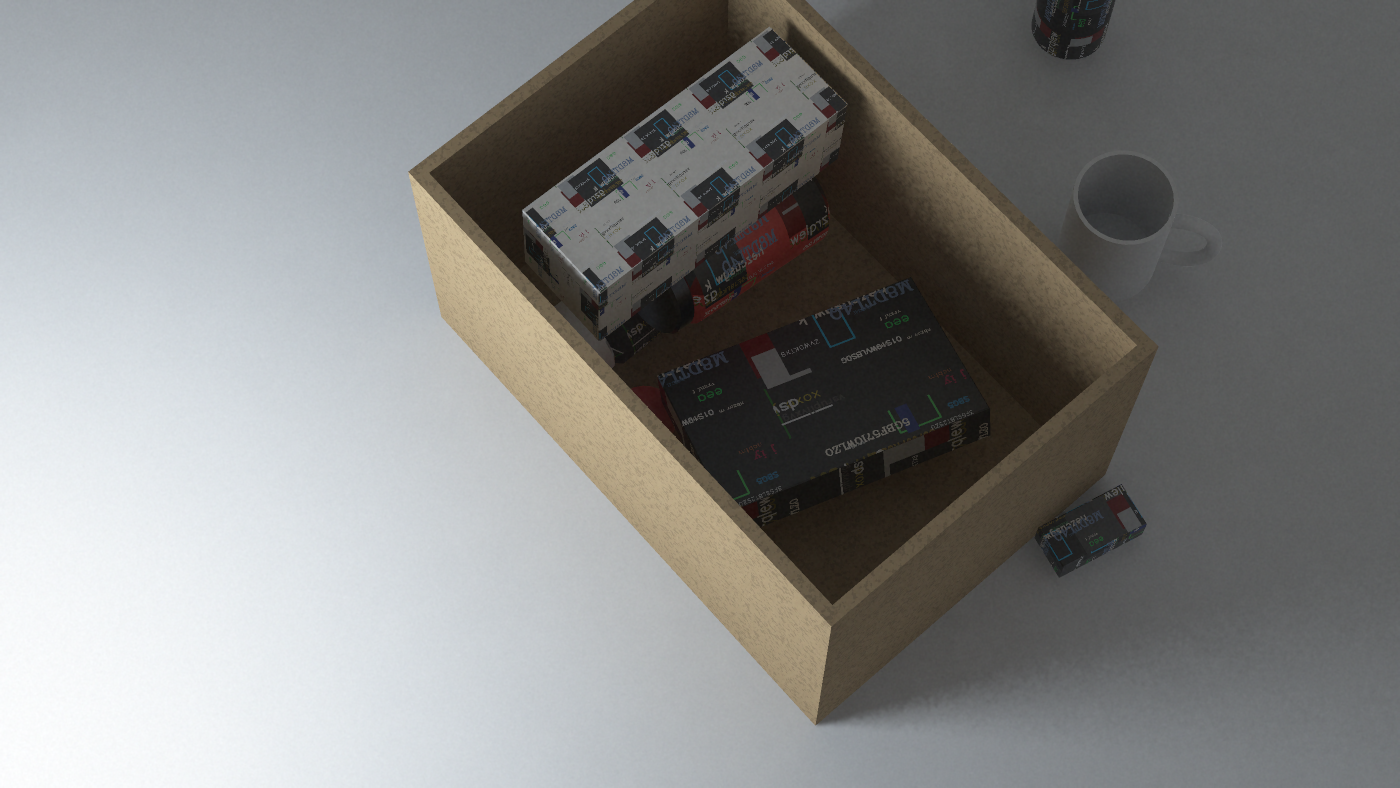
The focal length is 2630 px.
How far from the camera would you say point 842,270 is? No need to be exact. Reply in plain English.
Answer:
It's about 1.8m away.
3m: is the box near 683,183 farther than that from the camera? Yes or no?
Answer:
No.
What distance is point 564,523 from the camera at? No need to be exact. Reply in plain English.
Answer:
1.7m or so.
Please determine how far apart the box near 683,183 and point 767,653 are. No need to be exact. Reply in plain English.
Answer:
That's roughly 0.3m.
